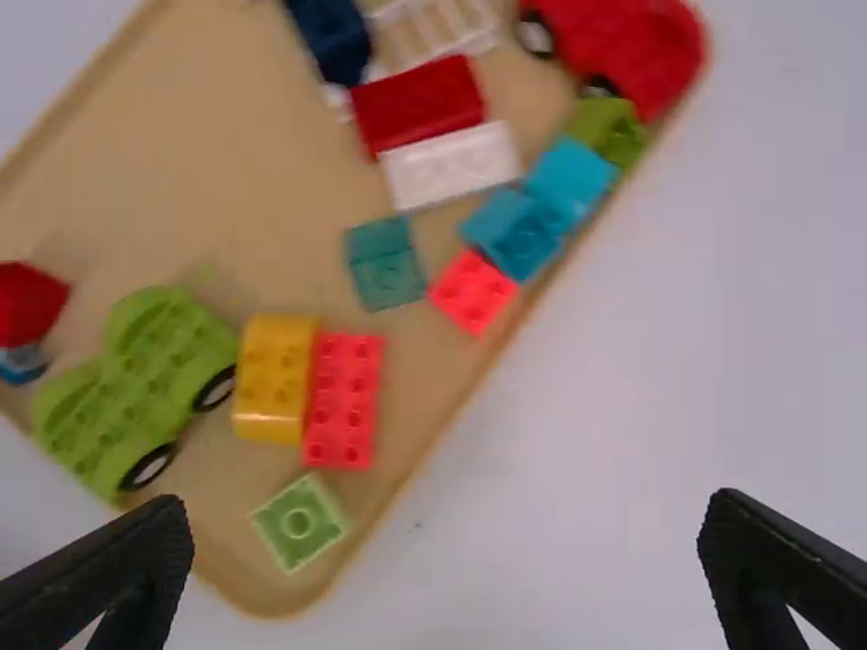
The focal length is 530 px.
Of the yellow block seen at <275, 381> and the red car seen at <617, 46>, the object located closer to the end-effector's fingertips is the yellow block.
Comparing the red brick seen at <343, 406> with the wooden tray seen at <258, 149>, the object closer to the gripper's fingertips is the red brick.
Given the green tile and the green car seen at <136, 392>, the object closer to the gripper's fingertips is the green tile.
